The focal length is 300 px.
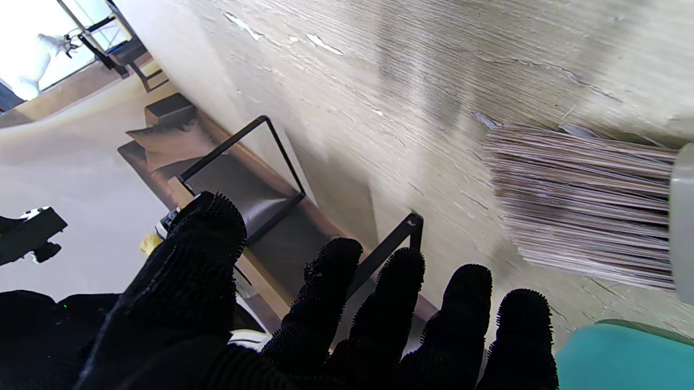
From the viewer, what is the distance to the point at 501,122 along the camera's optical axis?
0.15m

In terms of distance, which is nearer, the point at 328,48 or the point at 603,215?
the point at 603,215

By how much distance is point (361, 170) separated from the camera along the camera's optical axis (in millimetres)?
329

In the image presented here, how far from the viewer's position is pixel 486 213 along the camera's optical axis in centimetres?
21.6

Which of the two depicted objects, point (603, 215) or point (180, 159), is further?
point (180, 159)

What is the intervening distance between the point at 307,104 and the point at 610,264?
0.912 feet

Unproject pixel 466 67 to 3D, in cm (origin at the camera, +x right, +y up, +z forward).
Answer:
(6.4, 7.0, 14.8)

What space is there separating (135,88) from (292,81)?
77.0 centimetres

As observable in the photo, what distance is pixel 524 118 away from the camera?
14.4cm

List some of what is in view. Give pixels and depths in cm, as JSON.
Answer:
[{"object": "brush", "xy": [586, 206], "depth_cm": 14.0}]

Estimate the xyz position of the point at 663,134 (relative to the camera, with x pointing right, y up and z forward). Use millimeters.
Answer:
(119, 27, 107)

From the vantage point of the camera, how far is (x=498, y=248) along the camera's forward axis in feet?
0.77

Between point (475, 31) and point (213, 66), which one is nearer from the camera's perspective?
point (475, 31)

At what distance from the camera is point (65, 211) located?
0.63m

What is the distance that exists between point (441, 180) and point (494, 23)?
0.12 m

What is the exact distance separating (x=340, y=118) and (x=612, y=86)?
0.672ft

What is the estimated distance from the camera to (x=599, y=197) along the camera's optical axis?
0.435 feet

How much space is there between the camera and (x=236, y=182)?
63.0 centimetres
